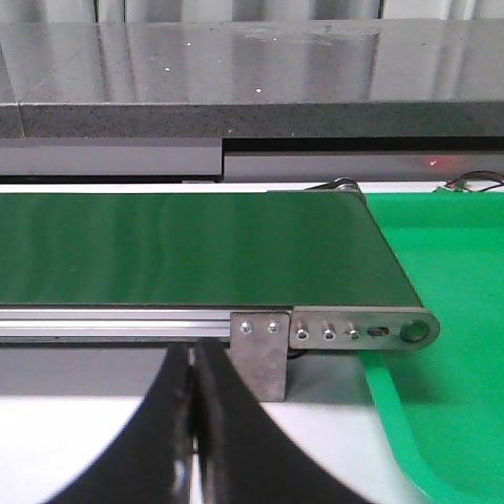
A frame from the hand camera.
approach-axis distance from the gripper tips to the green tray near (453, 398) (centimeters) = 16.7
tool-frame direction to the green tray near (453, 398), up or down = down
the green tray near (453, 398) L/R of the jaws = right
